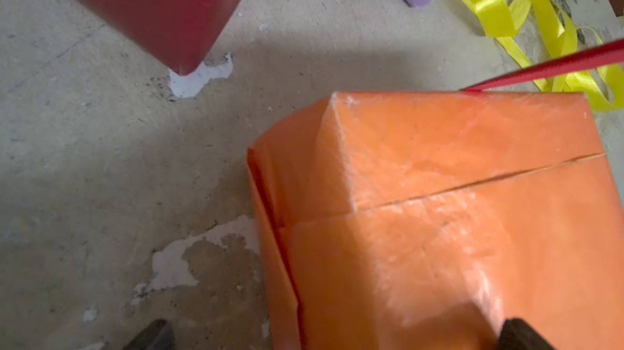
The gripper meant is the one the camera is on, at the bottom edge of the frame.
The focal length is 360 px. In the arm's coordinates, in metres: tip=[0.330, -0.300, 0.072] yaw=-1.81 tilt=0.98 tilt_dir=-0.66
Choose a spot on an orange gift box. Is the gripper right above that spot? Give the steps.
Orange gift box: at (439, 205)
Going straight down, the gripper lands at: (342, 341)
Error right in the image ≈ 0.019 m
Error up in the image ≈ 0.032 m
Image right, in the arm's axes = (cos(yaw), sin(yaw)) = (cos(-1.81), sin(-1.81)) = (-0.237, -0.972)
Image up, in the arm's axes = (-sin(yaw), cos(yaw)) = (0.972, -0.237)
Move = error right * image right + error up * image up = 0.019 * (-0.237, -0.972) + 0.032 * (0.972, -0.237) = (0.027, -0.026) m
Target = tip + move = (0.330, -0.300) + (0.027, -0.026) = (0.357, -0.326) m
Length of the move = sqrt(0.027^2 + (-0.026)^2) = 0.037 m
Lined up (within 0.02 m)? 0.037 >= 0.02, so no
